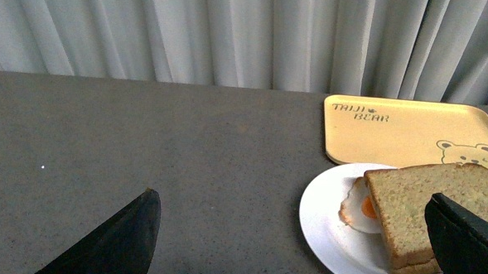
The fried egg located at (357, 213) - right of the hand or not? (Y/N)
Y.
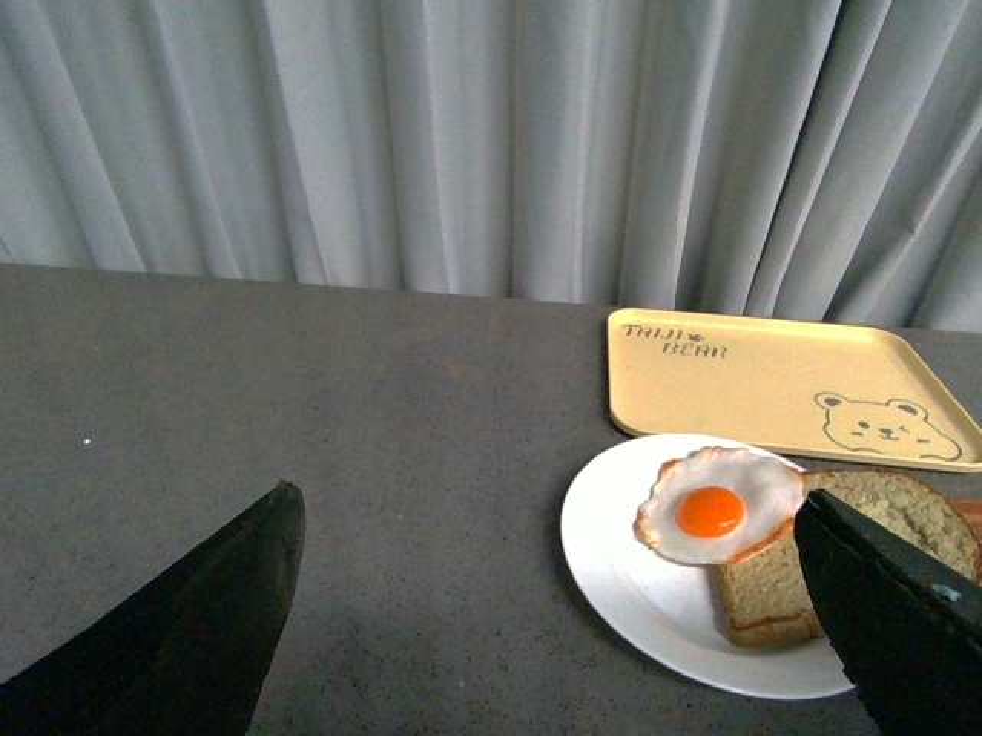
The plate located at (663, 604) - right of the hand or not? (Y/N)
Y.
